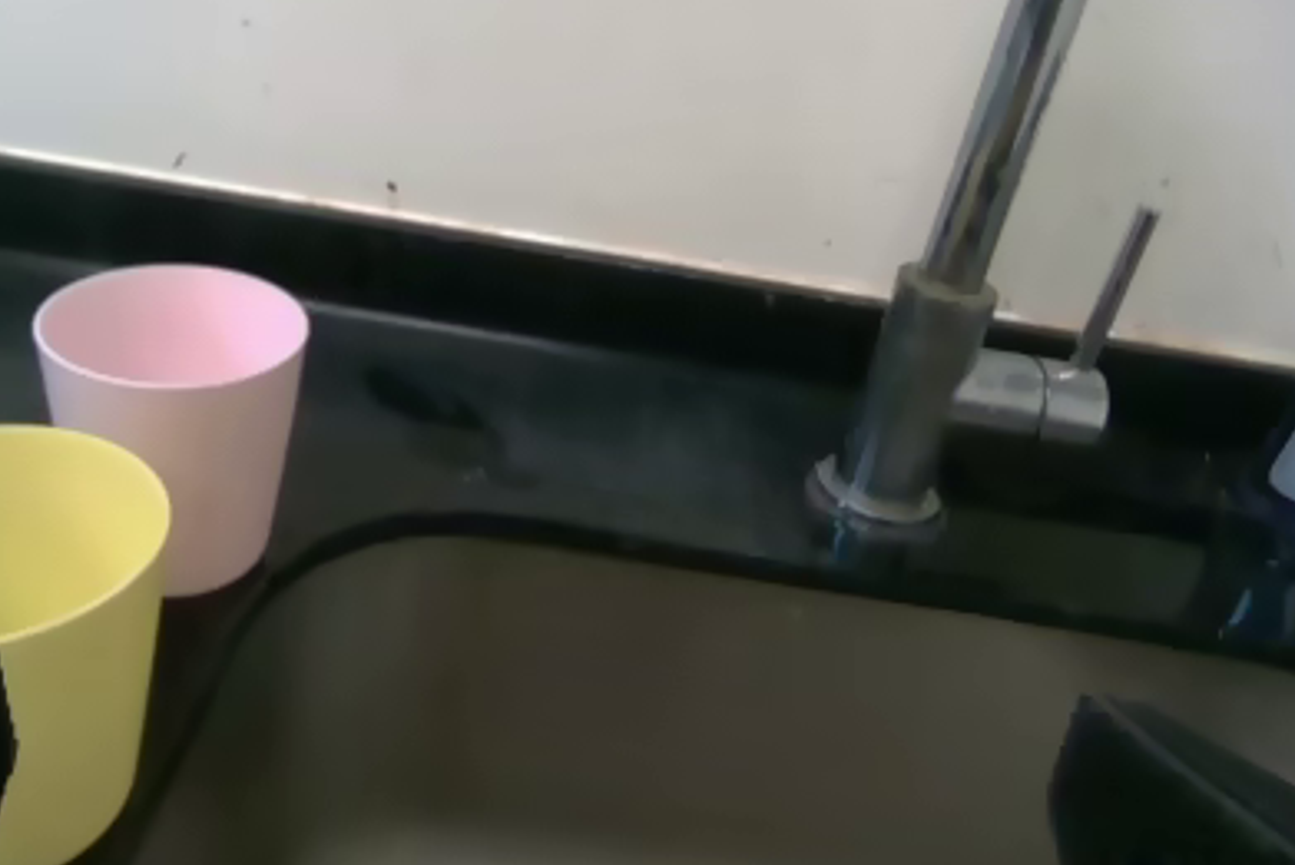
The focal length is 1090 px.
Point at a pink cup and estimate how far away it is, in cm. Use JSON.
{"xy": [173, 339], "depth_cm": 34.4}
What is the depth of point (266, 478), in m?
0.33
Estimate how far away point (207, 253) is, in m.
0.50
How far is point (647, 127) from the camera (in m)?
0.48
